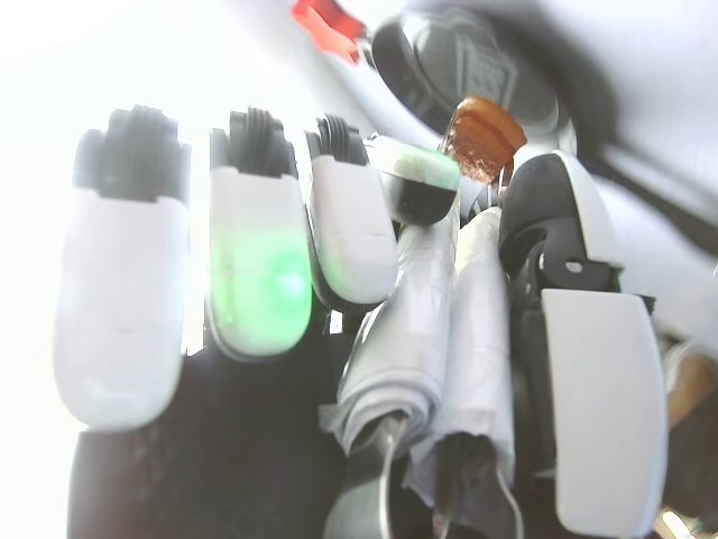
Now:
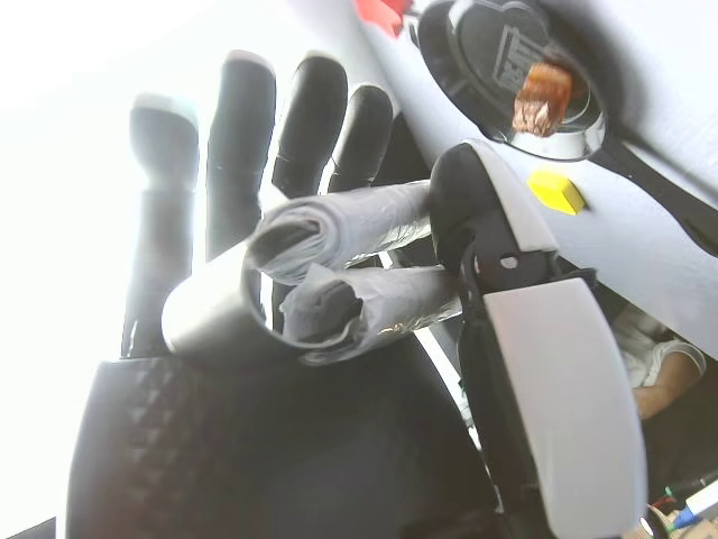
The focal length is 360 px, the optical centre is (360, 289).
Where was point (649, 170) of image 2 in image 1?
[634, 174]
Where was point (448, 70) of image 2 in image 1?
[411, 89]
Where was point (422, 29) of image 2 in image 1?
[376, 53]
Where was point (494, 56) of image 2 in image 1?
[454, 73]
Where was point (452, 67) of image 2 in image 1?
[415, 87]
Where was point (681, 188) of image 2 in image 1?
[673, 190]
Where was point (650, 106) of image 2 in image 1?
[624, 108]
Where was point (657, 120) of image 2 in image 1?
[635, 122]
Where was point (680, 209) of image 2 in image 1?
[675, 213]
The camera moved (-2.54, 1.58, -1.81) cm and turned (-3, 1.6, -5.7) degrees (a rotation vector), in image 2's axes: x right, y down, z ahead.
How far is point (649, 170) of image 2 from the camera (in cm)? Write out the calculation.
Same point in image 1: (634, 174)
Lens distortion: too large to triangulate
Estimated depth ≈ 23.3 cm
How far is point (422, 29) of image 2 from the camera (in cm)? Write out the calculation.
Same point in image 1: (376, 53)
Lens distortion: too large to triangulate
Estimated depth ≈ 27.4 cm
